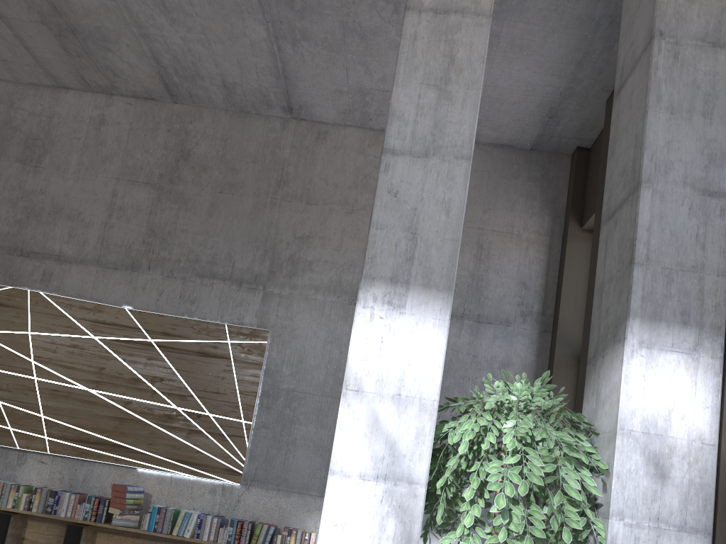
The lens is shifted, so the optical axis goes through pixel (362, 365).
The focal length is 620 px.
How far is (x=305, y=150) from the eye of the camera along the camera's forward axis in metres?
6.48

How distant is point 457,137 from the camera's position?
2787mm

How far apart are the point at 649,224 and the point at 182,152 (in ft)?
17.0

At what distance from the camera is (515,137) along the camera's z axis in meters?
6.23

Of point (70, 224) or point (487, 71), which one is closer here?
point (487, 71)

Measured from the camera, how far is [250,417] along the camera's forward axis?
5.99m

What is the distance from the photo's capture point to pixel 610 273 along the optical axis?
9.67ft

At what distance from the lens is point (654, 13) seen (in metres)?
2.88

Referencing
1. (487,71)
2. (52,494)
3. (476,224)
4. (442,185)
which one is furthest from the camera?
(476,224)

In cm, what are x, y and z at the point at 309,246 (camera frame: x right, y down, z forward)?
(-54, -121, 630)

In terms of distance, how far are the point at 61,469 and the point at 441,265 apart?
4.84m

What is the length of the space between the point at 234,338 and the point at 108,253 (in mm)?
1601

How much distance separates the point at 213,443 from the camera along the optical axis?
19.5ft

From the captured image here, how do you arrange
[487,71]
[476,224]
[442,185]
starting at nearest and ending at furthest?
[442,185]
[487,71]
[476,224]

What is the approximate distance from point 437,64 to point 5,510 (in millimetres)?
5273

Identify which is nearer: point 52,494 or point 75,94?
point 52,494

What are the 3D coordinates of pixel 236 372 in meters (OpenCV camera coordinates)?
(-1.24, 0.07, 6.07)

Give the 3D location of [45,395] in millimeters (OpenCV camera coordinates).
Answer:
(-3028, 287, 5934)

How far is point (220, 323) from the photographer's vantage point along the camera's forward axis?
6.16 metres

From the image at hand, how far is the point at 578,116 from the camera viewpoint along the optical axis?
5.73 m

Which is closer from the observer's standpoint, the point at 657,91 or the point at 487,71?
the point at 657,91

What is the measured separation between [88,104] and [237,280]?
2580 millimetres

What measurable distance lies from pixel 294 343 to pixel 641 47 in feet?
13.0
